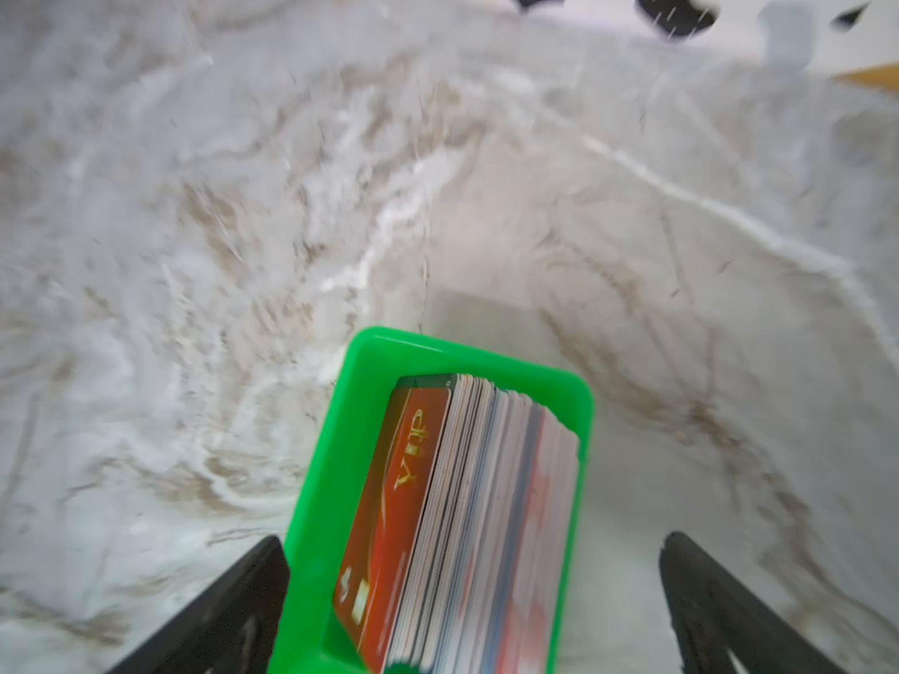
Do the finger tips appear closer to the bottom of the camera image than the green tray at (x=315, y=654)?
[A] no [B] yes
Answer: A
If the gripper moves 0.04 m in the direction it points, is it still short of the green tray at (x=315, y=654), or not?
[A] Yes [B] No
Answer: B
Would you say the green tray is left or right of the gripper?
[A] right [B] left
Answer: B
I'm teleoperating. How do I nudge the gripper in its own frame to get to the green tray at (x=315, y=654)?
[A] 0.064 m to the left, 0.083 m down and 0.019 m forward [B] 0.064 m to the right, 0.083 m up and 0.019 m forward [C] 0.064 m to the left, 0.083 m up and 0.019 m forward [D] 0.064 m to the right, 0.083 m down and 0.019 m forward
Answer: A
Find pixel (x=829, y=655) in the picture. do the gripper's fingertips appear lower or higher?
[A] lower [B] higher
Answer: B
